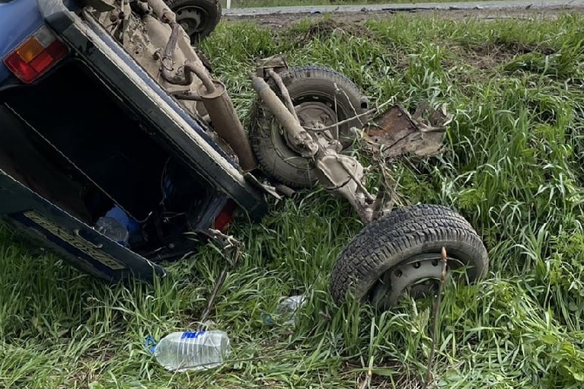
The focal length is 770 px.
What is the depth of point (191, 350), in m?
3.061
